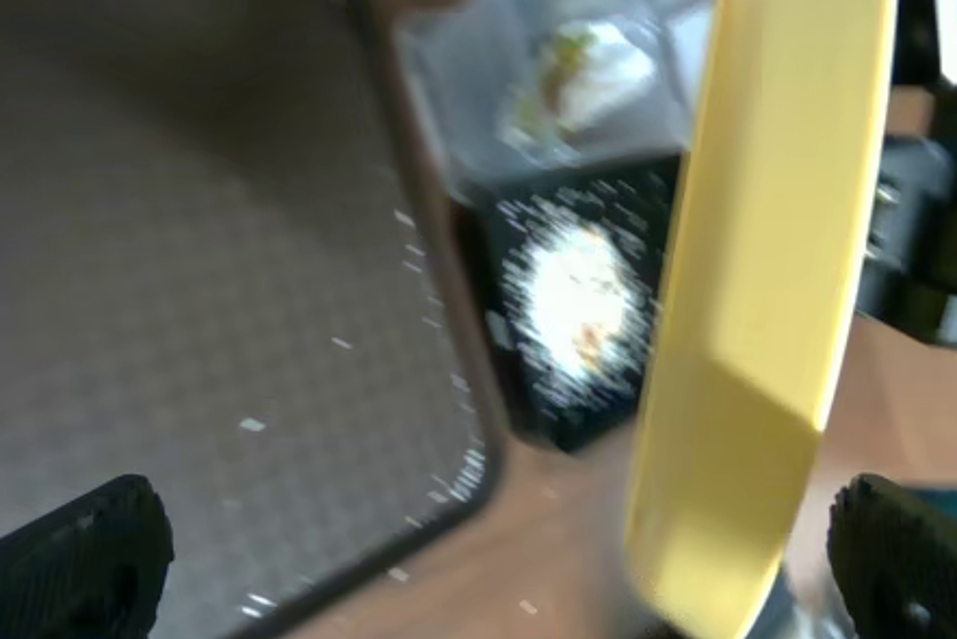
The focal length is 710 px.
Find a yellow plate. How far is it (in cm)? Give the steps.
Position in the image: (767, 252)
Edge pixels: (674, 239), (859, 272)
Size in pixels = √((859 − 674)² + (272 − 239)²) = 188 px
Actual size ≈ 2.9 cm
Depth = focal length × actual size / size in pixels = 710 × 2.9 / 188 = 11.0 cm
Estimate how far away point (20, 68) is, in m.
0.332
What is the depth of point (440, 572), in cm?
42.6
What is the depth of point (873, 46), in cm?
10.2
